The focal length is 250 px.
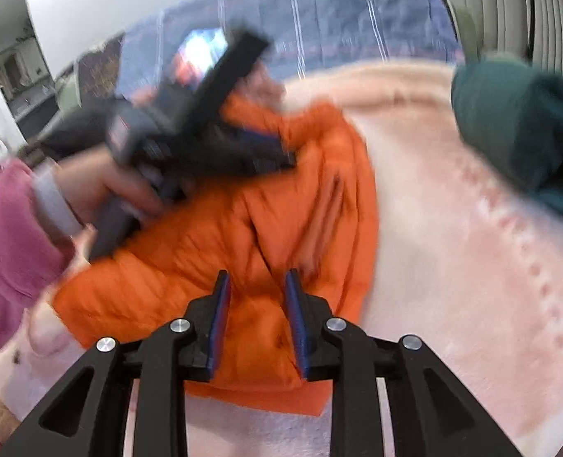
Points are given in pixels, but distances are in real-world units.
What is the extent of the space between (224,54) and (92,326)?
0.19 m

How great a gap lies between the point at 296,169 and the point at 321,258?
0.07 metres

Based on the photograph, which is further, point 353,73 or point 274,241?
point 353,73

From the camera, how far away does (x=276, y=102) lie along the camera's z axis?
470 millimetres

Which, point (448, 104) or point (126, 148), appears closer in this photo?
point (126, 148)

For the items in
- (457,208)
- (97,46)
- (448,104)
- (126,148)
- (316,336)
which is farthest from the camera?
(97,46)

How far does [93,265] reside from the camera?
0.15 meters

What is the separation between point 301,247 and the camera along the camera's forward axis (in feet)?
0.49

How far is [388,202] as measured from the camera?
0.21 metres

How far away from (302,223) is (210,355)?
10.0cm

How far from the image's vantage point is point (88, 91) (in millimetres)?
924

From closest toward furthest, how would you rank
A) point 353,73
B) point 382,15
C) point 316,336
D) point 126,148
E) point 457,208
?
point 316,336, point 126,148, point 457,208, point 353,73, point 382,15

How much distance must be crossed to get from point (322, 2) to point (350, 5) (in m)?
0.11

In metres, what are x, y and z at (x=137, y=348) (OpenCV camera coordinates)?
(-0.047, 0.041, 0.067)

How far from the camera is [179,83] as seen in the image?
0.11 metres

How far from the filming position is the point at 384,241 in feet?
0.60

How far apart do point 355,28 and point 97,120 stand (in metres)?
0.92

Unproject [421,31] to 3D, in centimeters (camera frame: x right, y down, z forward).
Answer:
(58.2, -75.6, 65.2)

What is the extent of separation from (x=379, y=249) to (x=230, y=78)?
154 mm

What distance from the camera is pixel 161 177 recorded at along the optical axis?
0.16m

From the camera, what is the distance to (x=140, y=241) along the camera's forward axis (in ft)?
0.55

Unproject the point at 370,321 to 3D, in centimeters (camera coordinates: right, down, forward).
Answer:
(5.8, 5.9, 14.7)

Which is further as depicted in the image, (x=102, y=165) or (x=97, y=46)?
(x=97, y=46)
